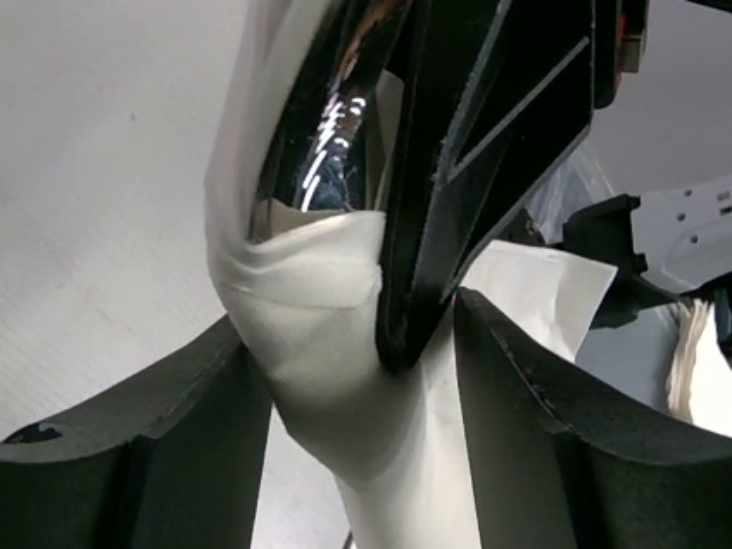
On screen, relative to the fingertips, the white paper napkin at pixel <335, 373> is lower.
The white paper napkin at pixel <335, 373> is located 2.5 cm from the end effector's fingertips.
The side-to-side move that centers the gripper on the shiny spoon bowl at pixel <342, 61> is 0.4 cm to the left.
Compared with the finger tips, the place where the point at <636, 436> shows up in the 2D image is lower.
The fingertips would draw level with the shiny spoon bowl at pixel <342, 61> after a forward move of 1.4 cm.
